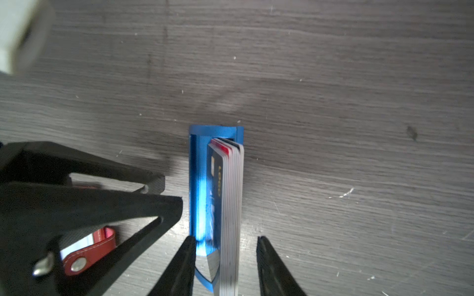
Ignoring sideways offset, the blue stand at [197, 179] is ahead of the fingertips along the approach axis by 4.3 cm.
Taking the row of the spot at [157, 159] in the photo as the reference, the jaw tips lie below it.
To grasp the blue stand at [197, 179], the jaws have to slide left.
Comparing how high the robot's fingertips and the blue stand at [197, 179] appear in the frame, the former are lower.
